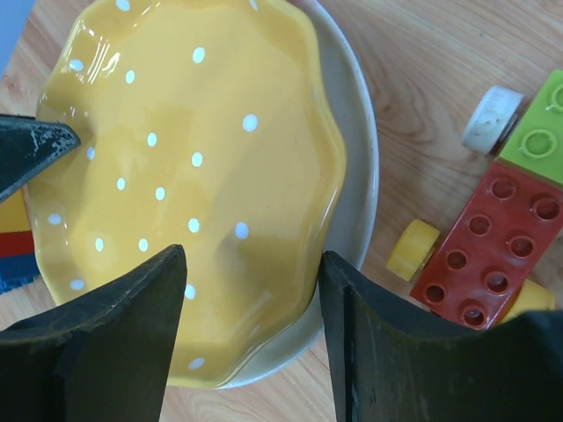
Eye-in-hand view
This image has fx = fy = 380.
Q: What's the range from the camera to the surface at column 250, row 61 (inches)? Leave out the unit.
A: 6.1
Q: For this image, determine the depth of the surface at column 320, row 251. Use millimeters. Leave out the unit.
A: 134
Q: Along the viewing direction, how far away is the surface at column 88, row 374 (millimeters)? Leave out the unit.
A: 68
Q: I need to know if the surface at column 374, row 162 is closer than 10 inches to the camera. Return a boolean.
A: true
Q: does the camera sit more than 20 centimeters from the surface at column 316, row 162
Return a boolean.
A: false
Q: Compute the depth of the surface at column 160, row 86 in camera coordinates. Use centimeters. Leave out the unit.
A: 18.0
